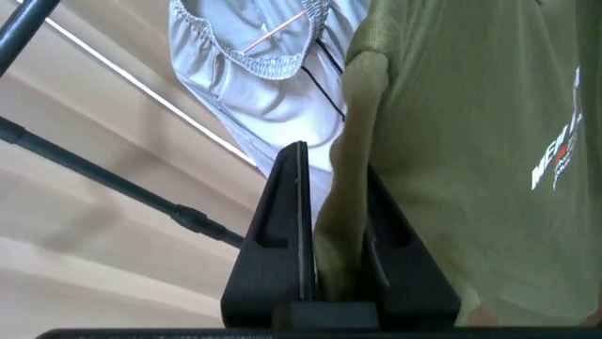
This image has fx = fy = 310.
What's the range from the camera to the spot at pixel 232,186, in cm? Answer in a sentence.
The distance from the camera to the spot at pixel 232,186 is 86.0 cm.
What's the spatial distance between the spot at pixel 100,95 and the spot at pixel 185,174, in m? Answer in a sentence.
In the real scene, the spot at pixel 100,95 and the spot at pixel 185,174 are separated by 0.252 m, point to point.
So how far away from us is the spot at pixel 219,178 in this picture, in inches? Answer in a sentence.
The spot at pixel 219,178 is at a depth of 32.6 in.
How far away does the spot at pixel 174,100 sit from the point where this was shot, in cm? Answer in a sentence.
The estimated depth of the spot at pixel 174,100 from the camera is 70.1 cm.
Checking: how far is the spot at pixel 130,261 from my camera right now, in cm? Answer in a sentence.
Along the camera's viewing axis, the spot at pixel 130,261 is 74.9 cm out.
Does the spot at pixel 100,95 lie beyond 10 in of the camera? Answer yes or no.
yes
